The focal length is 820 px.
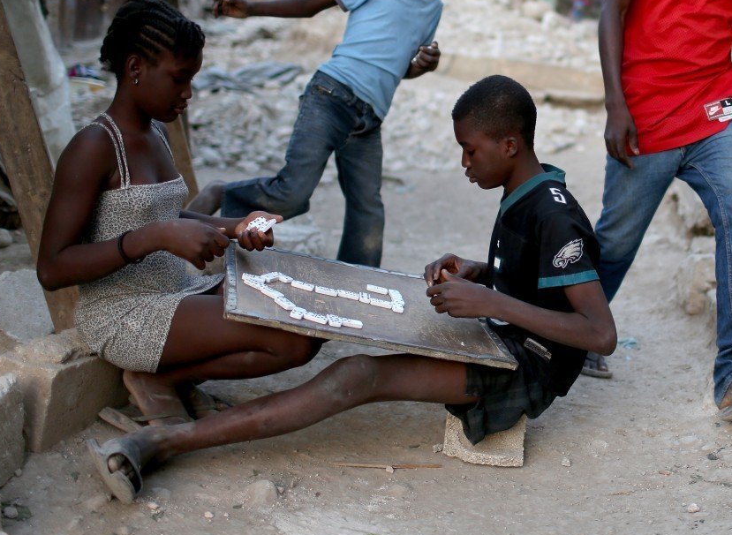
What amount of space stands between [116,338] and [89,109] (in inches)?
253

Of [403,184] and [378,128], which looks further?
[403,184]

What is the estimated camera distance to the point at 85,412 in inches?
108

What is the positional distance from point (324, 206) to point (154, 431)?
483cm

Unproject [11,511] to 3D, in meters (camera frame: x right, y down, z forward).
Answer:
(-0.98, 0.67, 2.29)

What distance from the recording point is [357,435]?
2953mm

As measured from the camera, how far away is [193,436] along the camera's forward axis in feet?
8.05

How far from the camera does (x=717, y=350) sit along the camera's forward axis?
3.33 m

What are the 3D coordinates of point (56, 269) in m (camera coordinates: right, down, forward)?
(-0.93, 0.01, 2.48)

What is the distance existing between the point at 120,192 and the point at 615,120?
1808 millimetres

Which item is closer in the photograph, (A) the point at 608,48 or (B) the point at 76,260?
(B) the point at 76,260

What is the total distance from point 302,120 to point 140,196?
4.85 feet

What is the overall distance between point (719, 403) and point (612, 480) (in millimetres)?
546

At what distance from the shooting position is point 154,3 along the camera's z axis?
101 inches

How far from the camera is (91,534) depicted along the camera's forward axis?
7.30 feet

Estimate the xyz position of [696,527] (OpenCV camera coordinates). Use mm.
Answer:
(964, 758, 2384)

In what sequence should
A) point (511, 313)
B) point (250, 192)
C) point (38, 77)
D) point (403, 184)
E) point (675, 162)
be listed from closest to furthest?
point (511, 313) < point (675, 162) < point (250, 192) < point (38, 77) < point (403, 184)

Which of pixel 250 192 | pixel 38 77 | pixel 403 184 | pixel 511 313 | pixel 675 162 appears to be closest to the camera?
pixel 511 313

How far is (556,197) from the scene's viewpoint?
8.34 ft

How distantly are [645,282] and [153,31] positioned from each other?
349cm

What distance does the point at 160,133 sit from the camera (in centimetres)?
286

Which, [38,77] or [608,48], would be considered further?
[38,77]

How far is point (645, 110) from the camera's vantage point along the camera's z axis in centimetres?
311
